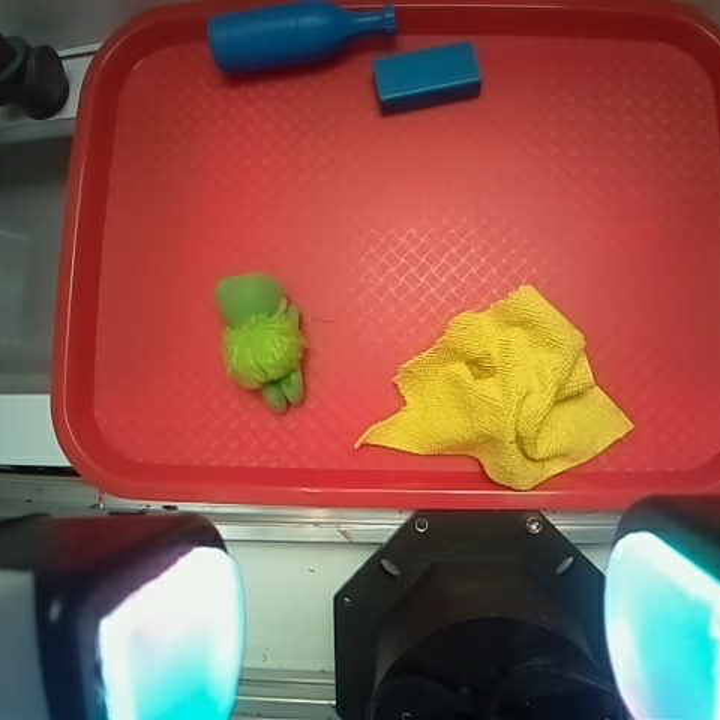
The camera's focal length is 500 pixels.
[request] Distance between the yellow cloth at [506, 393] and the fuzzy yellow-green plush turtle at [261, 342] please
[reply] Roughly 133 mm.
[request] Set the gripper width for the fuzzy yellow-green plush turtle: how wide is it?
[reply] Approximately 45 mm.
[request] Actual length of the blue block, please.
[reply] I make the blue block about 64 mm.
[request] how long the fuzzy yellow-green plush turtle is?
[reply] Probably 79 mm.
